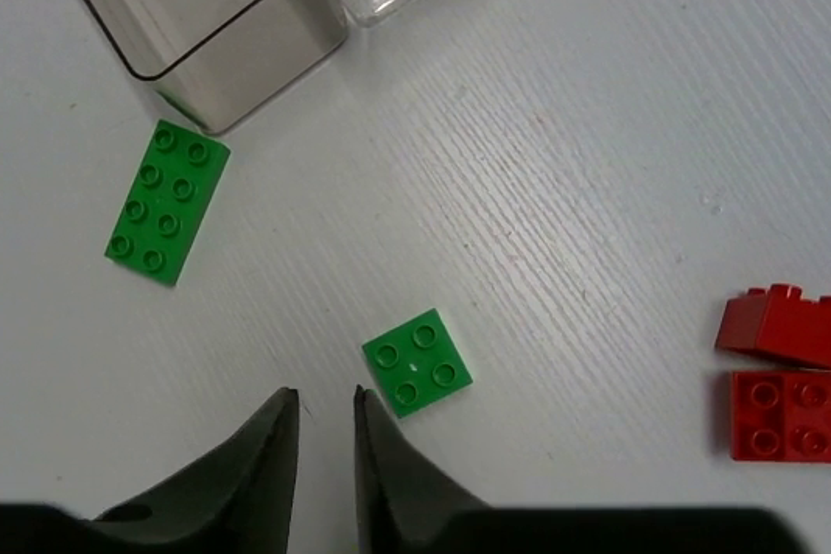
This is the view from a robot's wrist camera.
Prompt: Sweeping the small green brick at [184, 162] closer to the red lego at [789, 413]: fingers go on which side of the small green brick at [184, 162], right or left, in the camera view?
Response: Left

Prompt: Scanning the photo from the right edge inward, does the small green brick at [184, 162] show up earlier than the red lego at [789, 413]?
Response: No

Prompt: If this photo were rotated 180 degrees, which would then sit nearer the top edge, the red lego at [789, 413] or the small green brick at [184, 162]?
Response: The red lego

